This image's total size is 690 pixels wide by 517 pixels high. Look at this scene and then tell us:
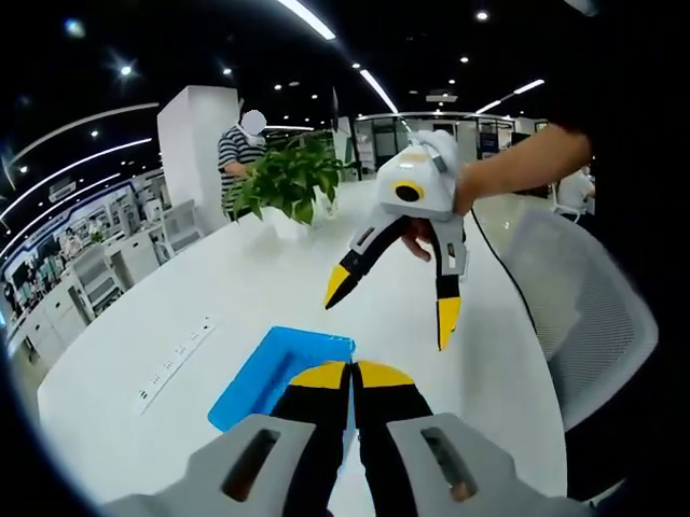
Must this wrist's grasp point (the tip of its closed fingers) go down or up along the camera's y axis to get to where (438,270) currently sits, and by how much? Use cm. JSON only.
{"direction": "up", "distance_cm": 4.7}

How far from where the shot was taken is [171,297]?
0.489m

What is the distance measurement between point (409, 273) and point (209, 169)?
10.526 feet

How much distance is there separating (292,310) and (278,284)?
0.368ft

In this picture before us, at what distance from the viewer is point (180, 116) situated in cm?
204.0

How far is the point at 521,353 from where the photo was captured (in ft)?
0.781

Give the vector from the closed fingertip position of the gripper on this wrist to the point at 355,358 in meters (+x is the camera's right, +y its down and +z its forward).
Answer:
(0.004, 0.080, 0.183)

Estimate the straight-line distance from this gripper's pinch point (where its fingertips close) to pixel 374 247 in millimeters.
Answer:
147

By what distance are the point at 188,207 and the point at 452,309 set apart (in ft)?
8.958

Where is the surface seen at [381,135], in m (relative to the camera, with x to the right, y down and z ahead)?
(0.817, -3.259, 5.322)

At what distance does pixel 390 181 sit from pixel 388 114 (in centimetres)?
616.4

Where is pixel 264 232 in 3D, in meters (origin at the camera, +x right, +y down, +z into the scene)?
(-0.348, -0.110, 0.880)

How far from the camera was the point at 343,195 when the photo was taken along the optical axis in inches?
52.21

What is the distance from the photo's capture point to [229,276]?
1.865ft

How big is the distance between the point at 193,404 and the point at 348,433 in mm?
226

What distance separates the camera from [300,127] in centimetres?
462.5

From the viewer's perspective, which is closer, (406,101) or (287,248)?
(287,248)

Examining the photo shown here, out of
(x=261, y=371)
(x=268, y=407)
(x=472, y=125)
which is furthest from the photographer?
(x=472, y=125)

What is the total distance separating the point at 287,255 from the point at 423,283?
388 mm

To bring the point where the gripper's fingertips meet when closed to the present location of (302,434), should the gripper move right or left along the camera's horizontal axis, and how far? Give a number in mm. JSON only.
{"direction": "left", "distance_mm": 17}

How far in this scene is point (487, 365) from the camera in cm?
24.1

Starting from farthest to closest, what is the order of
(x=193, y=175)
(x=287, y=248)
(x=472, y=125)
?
(x=472, y=125)
(x=193, y=175)
(x=287, y=248)

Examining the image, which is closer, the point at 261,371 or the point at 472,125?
the point at 261,371

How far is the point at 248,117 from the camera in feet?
4.346

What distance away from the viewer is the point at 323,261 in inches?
22.76

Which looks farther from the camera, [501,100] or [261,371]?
[501,100]

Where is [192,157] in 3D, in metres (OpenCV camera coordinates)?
(-2.118, -1.364, 2.299)
